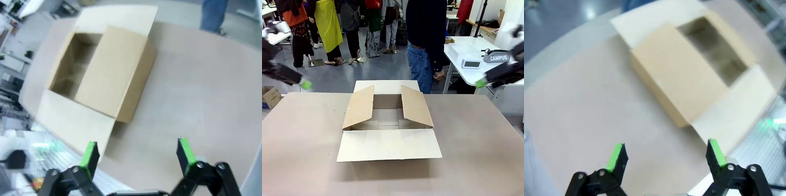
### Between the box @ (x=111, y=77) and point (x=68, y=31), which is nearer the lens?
box @ (x=111, y=77)

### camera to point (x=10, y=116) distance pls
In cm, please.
169.6

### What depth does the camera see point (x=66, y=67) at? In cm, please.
57.4

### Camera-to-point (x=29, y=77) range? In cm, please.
75.5

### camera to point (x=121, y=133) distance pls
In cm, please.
46.5

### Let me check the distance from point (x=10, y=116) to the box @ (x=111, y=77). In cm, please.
223.6

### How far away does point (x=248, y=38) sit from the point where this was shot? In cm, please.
106.0

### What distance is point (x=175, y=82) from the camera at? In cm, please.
43.4

